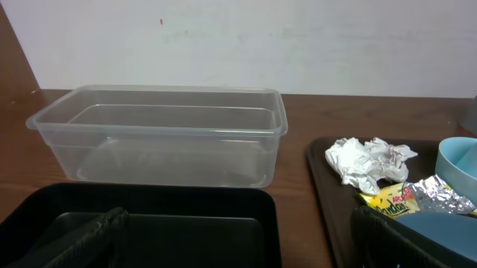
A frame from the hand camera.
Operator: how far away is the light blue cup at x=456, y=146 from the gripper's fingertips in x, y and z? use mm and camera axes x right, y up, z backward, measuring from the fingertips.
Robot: (315, 16, -253)
